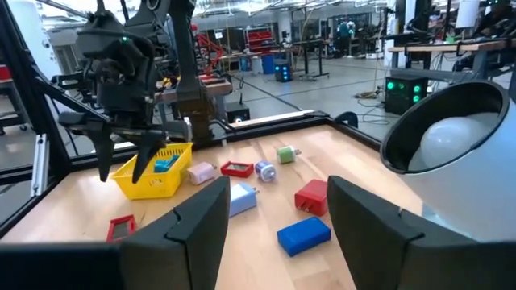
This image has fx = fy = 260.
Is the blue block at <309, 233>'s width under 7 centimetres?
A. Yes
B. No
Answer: A
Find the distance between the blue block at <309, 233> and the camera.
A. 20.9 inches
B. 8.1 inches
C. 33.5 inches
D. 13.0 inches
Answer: D
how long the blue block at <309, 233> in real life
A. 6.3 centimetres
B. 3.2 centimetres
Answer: A
